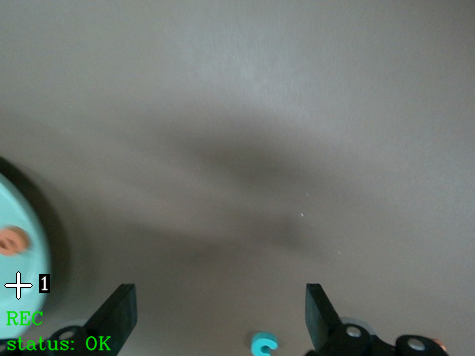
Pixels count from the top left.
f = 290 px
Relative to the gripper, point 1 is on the left.
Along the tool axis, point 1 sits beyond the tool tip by 0.090 metres.
